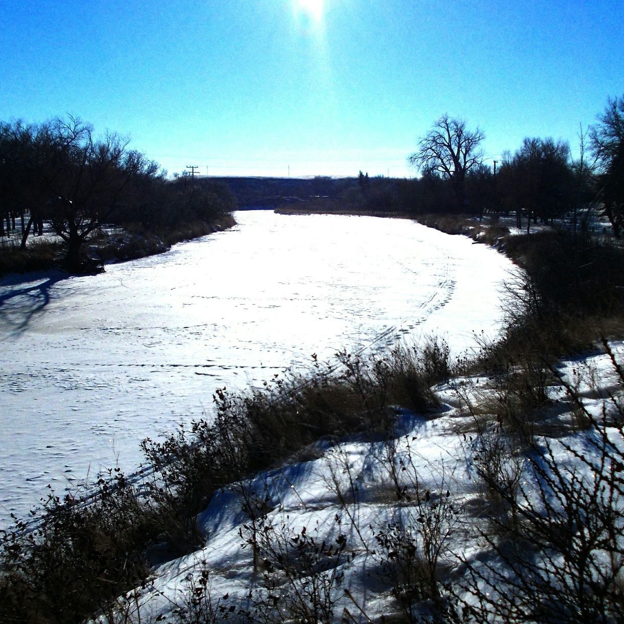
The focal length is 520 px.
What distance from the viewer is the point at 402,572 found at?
112 inches

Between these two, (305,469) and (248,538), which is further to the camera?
(305,469)

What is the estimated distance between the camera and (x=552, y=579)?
2.50 metres

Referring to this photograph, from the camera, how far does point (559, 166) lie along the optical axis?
107ft

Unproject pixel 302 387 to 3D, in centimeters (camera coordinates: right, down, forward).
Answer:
(-15, 115, 783)

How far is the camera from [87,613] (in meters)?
3.30

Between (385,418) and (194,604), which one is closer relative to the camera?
(194,604)

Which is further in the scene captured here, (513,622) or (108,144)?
(108,144)

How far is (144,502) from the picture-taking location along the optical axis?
5362mm

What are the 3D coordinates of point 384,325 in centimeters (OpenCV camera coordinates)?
(202, 37, 1435)

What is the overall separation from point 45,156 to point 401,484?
2938 centimetres

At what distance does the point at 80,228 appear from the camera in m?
28.1

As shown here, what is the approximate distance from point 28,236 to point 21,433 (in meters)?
34.2

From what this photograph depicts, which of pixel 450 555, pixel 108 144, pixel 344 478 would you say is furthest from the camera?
pixel 108 144

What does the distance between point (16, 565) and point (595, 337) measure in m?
8.17

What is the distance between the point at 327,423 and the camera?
6474 millimetres

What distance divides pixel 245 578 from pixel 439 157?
249ft

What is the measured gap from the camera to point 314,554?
3366mm

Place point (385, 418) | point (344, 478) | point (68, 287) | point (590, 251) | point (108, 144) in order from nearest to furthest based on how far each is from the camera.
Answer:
1. point (344, 478)
2. point (385, 418)
3. point (590, 251)
4. point (68, 287)
5. point (108, 144)

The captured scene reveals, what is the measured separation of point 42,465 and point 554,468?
6699 millimetres

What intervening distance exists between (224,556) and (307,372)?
671 cm

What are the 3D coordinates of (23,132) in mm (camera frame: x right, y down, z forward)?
(-16705, -10396, 29851)

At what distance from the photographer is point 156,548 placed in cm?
435
